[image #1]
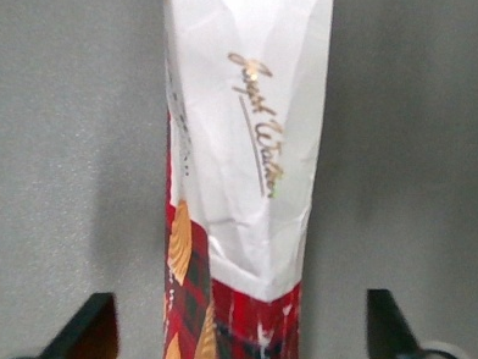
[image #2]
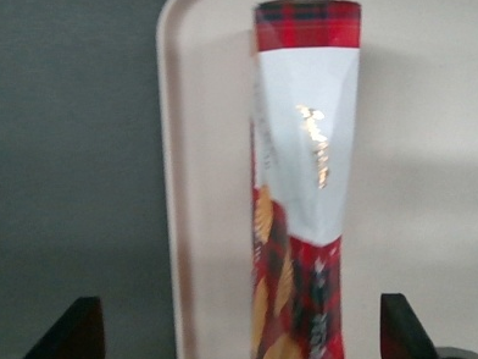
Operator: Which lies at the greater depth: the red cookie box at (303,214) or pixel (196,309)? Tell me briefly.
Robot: Pixel (196,309) is deeper.
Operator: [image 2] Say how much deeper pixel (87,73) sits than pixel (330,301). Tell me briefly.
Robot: Just about 14.1 centimeters.
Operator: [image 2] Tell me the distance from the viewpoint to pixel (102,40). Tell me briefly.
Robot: Roughly 27.4 centimeters from the viewpoint.
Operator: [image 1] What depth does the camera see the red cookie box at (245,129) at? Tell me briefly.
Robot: About 10.0 centimeters.
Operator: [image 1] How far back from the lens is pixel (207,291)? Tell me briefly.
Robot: 11.4 centimeters or so.
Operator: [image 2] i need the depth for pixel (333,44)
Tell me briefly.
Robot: About 12.4 centimeters from the camera.
